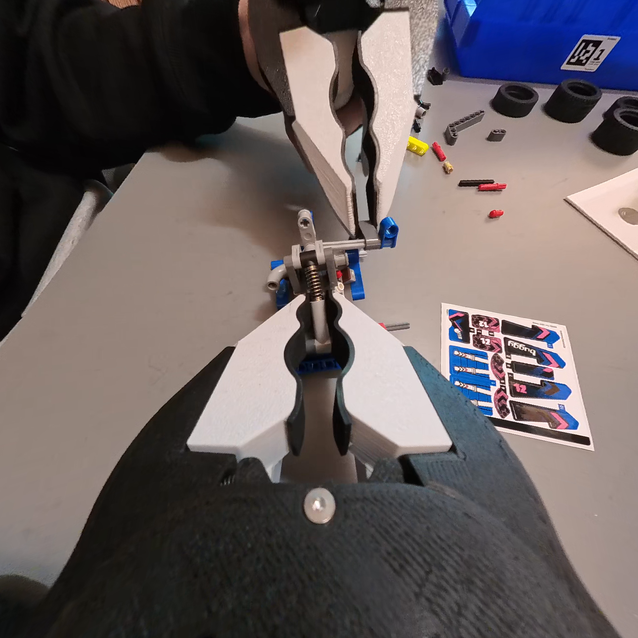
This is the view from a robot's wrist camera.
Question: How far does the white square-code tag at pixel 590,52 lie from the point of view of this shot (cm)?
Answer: It's about 30.0 centimetres away.

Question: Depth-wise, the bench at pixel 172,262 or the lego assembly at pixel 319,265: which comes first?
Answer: Looks like the lego assembly.

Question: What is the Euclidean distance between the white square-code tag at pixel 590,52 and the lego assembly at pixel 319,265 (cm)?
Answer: My estimate is 43.8 centimetres.

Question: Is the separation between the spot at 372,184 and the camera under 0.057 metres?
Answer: Nope.

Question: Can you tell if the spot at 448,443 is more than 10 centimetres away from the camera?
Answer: Nope.

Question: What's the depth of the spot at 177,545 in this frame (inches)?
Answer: It's roughly 1.8 inches from the lens.

